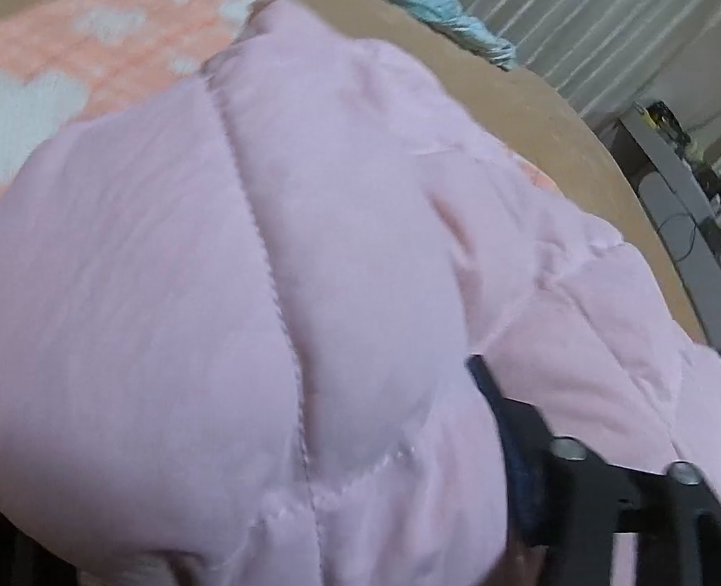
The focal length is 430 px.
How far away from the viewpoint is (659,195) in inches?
69.88

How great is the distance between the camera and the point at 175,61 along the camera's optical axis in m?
0.245

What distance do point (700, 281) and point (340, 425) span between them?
77.85 inches

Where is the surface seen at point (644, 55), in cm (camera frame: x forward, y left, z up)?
(191.1, -179.8, 144.0)

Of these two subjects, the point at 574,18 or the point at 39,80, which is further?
the point at 574,18

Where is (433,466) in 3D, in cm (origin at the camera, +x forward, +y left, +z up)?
(7.5, -1.4, -3.3)

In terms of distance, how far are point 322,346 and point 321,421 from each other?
0.013m

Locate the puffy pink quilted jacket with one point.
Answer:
(246, 251)

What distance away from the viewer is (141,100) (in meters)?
0.212

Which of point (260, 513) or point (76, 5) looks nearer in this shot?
point (260, 513)

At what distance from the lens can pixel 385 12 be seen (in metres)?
0.629

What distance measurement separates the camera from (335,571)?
64 mm

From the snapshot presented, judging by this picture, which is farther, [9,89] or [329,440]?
[9,89]

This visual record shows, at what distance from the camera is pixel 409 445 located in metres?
0.077

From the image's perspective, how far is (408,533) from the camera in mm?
69

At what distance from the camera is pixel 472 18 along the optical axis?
2.785 feet

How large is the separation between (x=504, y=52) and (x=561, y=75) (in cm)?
174.2

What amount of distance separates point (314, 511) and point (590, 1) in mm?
2787
